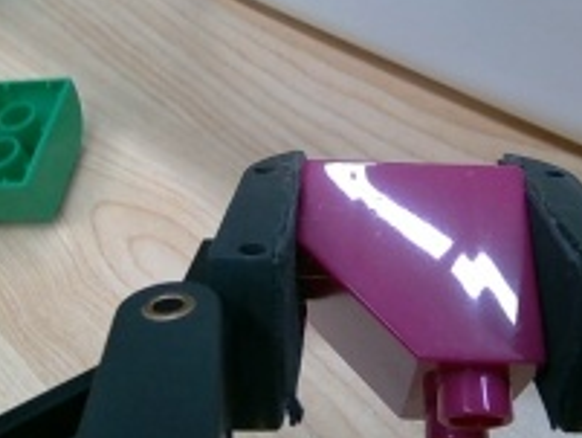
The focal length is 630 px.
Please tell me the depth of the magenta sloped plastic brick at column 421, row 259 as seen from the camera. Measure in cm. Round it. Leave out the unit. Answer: 9
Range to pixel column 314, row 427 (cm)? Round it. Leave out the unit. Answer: 17
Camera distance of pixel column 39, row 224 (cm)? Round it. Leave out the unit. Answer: 22
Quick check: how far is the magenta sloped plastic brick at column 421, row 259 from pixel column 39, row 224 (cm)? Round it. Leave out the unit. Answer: 17
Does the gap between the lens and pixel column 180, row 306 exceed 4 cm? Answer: yes
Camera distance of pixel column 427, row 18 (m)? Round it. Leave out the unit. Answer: 0.19
